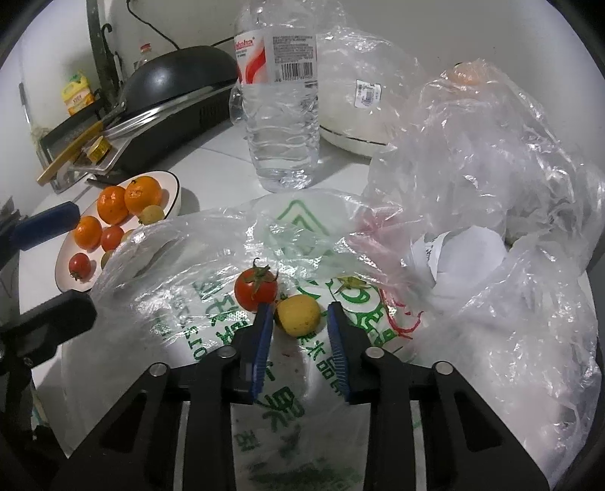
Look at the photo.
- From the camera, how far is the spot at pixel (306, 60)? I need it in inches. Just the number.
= 5.4
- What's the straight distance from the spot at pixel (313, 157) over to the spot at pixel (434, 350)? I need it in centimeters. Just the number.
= 18.6
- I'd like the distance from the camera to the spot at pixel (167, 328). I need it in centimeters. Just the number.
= 13.7
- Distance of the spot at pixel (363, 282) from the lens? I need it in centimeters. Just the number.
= 15.0
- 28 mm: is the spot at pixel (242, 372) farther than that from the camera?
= yes
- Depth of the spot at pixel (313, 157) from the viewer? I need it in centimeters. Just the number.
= 20.8
